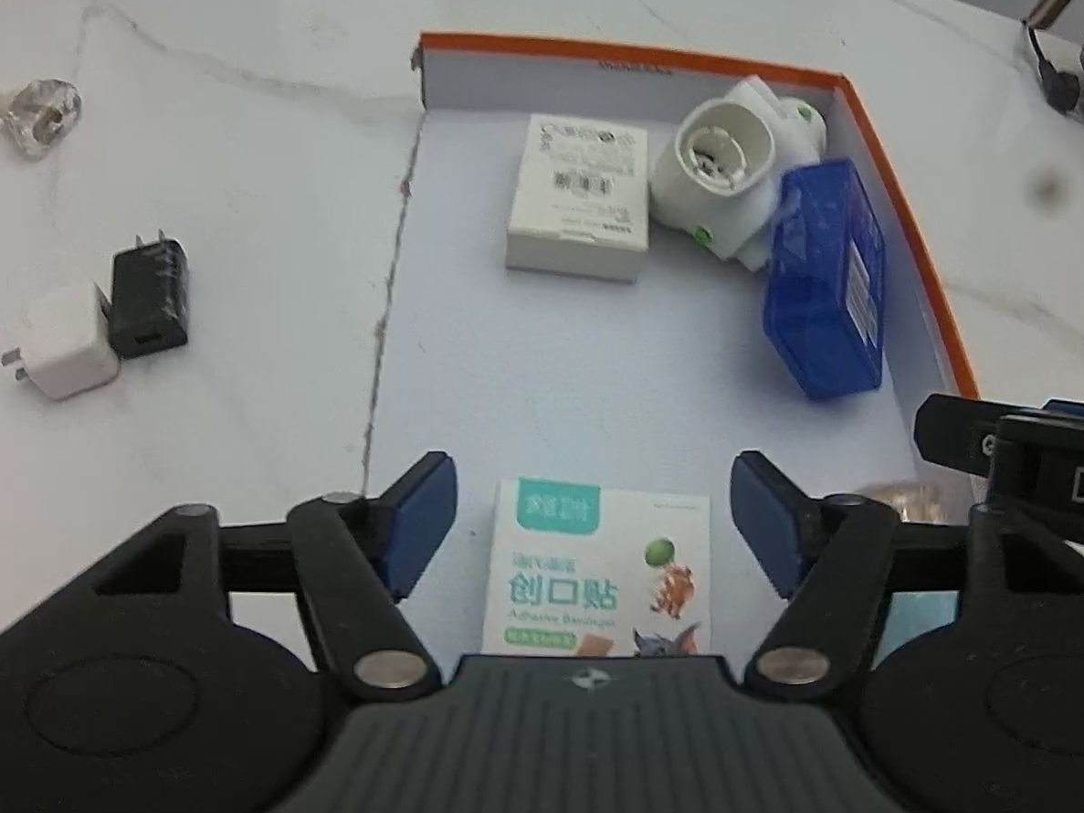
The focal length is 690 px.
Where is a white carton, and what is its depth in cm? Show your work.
Location: (581, 194)
Endpoints: (514, 189), (647, 206)
Size in pixels = sqrt((647 - 514)^2 + (206 - 189)^2) = 134 px
Physical size ≈ 5.6 cm
Depth = focal length * physical size / size in pixels = 690 * 5.6 / 134 = 28.8 cm
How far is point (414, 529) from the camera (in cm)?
11.4
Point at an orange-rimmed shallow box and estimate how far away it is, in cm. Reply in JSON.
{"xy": [890, 199], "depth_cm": 29.3}
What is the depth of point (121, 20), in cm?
37.4
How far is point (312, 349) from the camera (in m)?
0.255
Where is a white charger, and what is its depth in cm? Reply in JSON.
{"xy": [64, 350], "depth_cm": 20.8}
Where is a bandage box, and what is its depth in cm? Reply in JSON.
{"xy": [598, 572], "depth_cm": 19.2}
